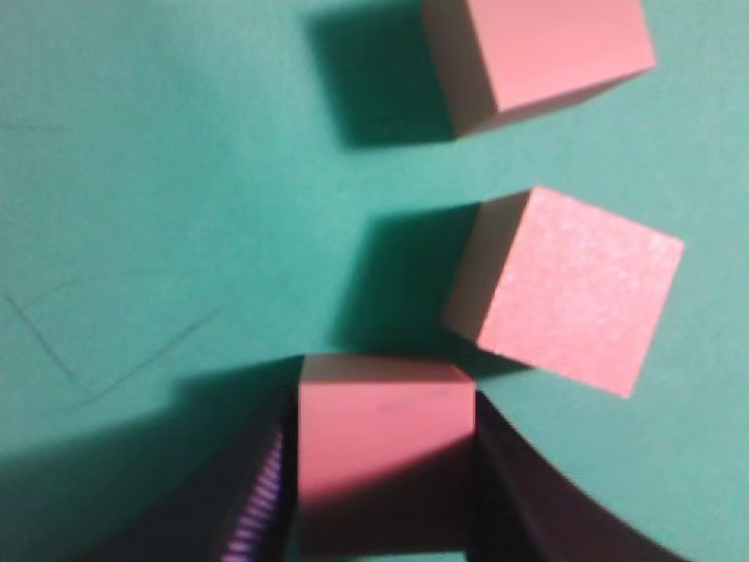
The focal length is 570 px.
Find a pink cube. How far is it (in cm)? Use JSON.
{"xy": [513, 59], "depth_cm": 10.2}
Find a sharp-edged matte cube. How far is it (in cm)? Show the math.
Location: (563, 281)
Edge pixels: (464, 250), (657, 320)
Size in the image = √((657 − 464)² + (320 − 250)²) = 205 px
Real size ≈ 4.1 cm
Depth = focal length × real size ÷ size in the image = 570 × 4.1 ÷ 205 = 11.4 cm
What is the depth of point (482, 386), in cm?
13.5
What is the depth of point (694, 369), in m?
0.141
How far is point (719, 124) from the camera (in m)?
0.139
